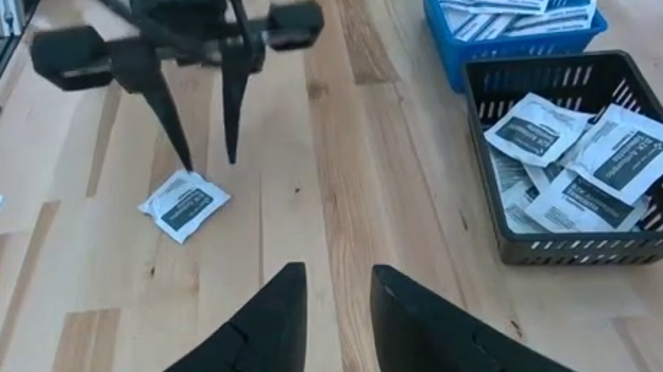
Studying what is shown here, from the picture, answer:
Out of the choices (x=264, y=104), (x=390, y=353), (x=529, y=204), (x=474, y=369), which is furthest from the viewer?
(x=264, y=104)

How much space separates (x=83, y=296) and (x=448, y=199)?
0.26 m

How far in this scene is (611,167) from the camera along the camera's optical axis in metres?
0.30

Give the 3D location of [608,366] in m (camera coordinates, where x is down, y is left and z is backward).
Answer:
(0.096, -0.146, -0.254)

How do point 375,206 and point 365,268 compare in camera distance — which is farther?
point 375,206

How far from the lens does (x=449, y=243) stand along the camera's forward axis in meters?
0.31

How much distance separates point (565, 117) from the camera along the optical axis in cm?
32.9

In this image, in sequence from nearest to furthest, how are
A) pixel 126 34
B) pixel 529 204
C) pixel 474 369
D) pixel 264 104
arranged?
pixel 474 369
pixel 529 204
pixel 264 104
pixel 126 34

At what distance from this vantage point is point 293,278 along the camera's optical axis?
3.75 inches

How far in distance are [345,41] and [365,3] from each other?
0.230ft

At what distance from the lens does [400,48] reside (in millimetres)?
449

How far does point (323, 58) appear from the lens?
1.468ft

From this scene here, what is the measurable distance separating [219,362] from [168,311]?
24.9 cm

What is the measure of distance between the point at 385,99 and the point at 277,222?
14.9 centimetres

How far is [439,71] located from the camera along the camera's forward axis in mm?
422

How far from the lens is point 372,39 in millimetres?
460

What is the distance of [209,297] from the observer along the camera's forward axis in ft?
0.96

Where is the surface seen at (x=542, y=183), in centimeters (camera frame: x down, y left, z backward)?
(-0.2, -13.5, -31.5)

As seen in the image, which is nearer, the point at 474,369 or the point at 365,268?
the point at 474,369

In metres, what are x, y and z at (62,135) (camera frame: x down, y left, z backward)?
(-0.045, 0.239, -0.402)

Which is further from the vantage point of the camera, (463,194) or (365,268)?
(463,194)

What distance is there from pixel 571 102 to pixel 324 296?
23.2 centimetres

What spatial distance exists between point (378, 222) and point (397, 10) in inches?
10.40
